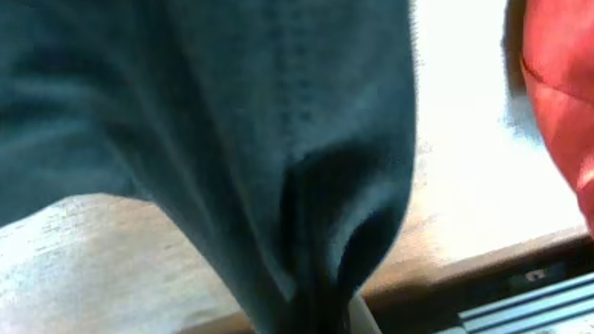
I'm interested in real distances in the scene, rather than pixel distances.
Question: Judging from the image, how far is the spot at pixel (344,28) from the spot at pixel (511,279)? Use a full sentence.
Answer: The direct distance between the spot at pixel (344,28) and the spot at pixel (511,279) works out to 216 mm.

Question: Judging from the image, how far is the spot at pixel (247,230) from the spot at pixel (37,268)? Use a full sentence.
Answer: The direct distance between the spot at pixel (247,230) and the spot at pixel (37,268) works out to 146 mm.

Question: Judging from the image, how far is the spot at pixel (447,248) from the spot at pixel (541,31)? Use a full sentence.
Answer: The direct distance between the spot at pixel (447,248) and the spot at pixel (541,31) works out to 149 mm.

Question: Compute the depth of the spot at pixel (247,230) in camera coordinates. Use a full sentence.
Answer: The distance between the lens and the spot at pixel (247,230) is 177 mm.

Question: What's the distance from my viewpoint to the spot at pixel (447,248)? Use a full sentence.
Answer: Along the camera's viewing axis, the spot at pixel (447,248) is 288 mm out.

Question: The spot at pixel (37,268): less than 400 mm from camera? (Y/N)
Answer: Y

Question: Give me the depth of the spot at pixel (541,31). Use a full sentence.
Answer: The spot at pixel (541,31) is at a depth of 175 mm.

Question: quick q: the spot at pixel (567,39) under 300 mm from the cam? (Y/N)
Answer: Y

